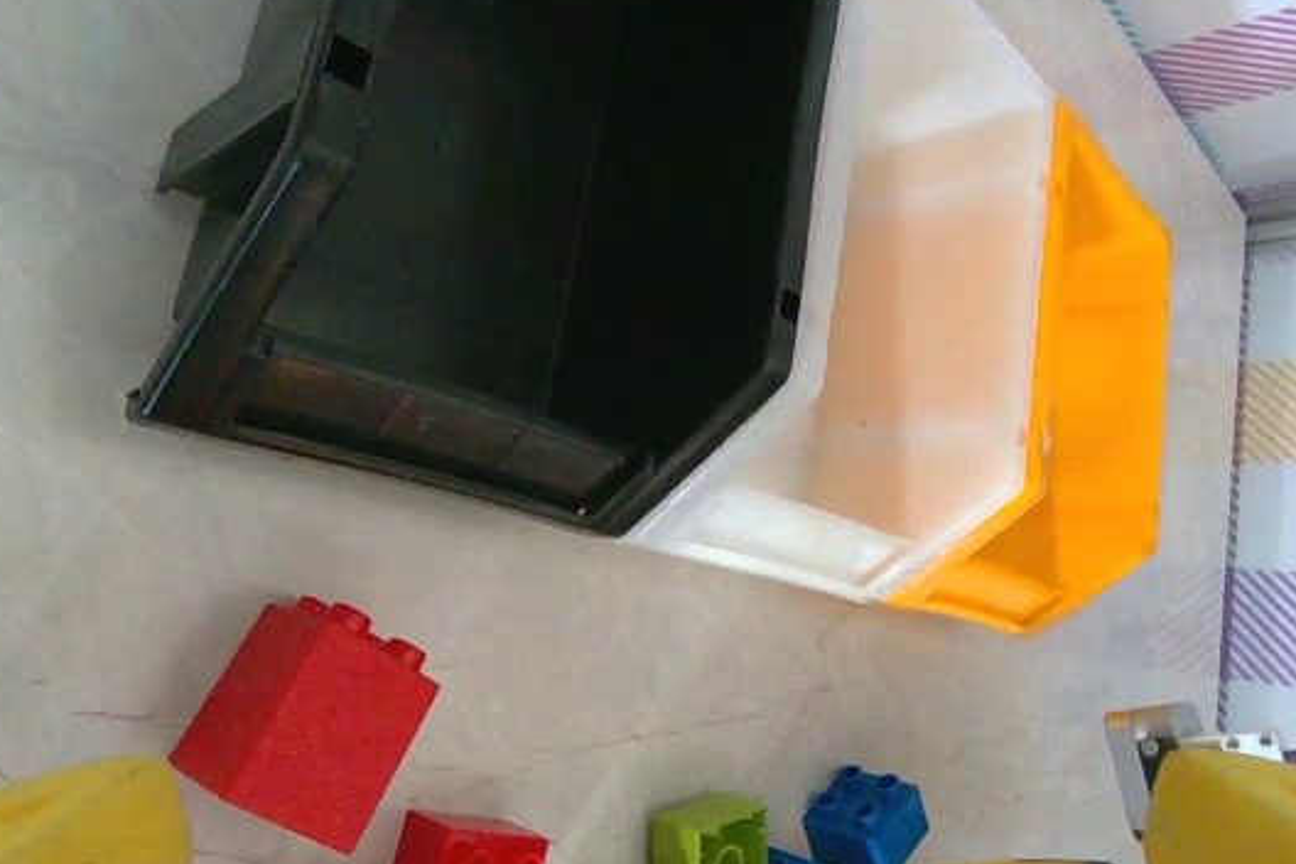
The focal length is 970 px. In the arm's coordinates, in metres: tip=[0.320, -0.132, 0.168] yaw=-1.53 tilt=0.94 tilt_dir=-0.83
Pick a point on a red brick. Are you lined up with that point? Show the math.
Red brick: pixel (308, 717)
Where the gripper would land if lowered vertically: (133, 659)
Error right in the image ~ 0.023 m
Error up in the image ~ -0.011 m
Image right, in the arm's axes = (cos(yaw), sin(yaw)) = (cos(-1.53), sin(-1.53)) = (0.041, -0.999)
Image up, in the arm's axes = (-sin(yaw), cos(yaw)) = (0.999, 0.041)
Move = error right * image right + error up * image up = 0.023 * (0.041, -0.999) + (-0.011) * (0.999, 0.041) = (-0.010, -0.023) m
Goal = tip + move = (0.320, -0.132) + (-0.010, -0.023) = (0.310, -0.155) m
Length of the move = sqrt((-0.010)**2 + (-0.023)**2) = 0.025 m
Lined up (within 0.02 m)? 0.025 >= 0.02, so no
